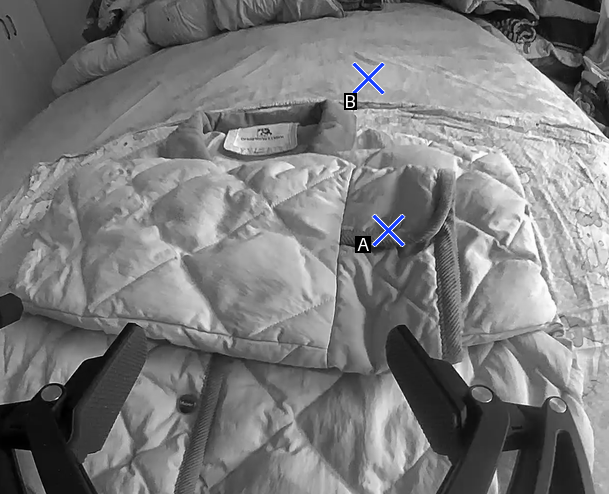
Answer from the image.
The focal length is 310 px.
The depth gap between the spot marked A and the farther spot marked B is thirty-two centimetres.
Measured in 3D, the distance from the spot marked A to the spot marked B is forty-five centimetres.
